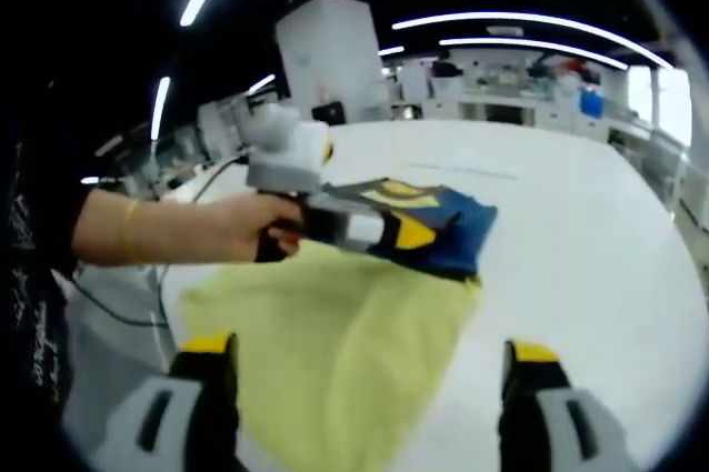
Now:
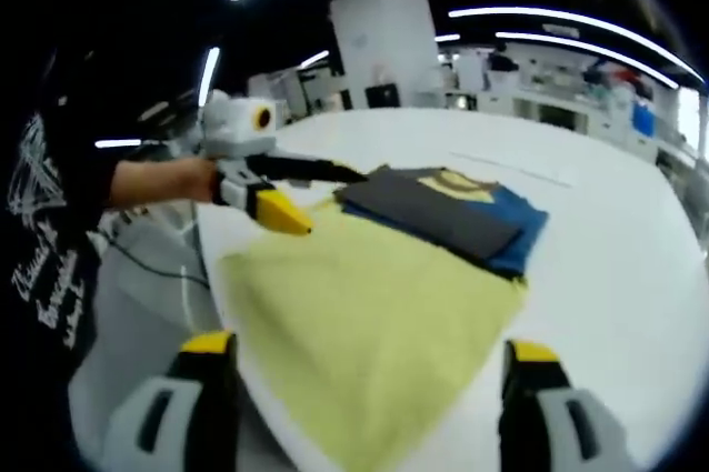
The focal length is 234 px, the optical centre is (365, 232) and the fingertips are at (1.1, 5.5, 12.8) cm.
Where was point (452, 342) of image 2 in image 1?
[409, 352]
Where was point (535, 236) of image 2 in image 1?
[484, 232]
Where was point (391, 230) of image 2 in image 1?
[336, 248]
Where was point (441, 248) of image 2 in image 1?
[387, 259]
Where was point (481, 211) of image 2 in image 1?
[425, 216]
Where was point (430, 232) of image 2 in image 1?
[375, 245]
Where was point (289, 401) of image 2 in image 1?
[256, 428]
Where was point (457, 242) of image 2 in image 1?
[402, 251]
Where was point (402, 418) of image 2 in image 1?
[369, 431]
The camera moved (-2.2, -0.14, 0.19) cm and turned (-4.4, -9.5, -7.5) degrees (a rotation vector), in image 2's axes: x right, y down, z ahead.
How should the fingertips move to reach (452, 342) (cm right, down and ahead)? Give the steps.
Match in image 1: (409, 352)
Lens distortion: too large to triangulate
Estimated depth ~ 18.0 cm
Right of the camera ~ 7.7 cm
Down from the camera ~ 9.7 cm
From the fingertips = (right, down, depth) - fingertips = (7.7, 9.7, 18.0) - (1.1, 5.5, 12.8) = (6.6, 4.2, 5.2) cm
Between the fingers? no
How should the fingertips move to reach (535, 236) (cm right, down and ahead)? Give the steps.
Match in image 1: (484, 232)
Lens distortion: too large to triangulate
Estimated depth ~ 24.3 cm
Right of the camera ~ 21.6 cm
Down from the camera ~ 0.4 cm
From the fingertips = (right, down, depth) - fingertips = (21.6, 0.4, 24.3) - (1.1, 5.5, 12.8) = (20.5, -5.1, 11.5) cm
Between the fingers? no
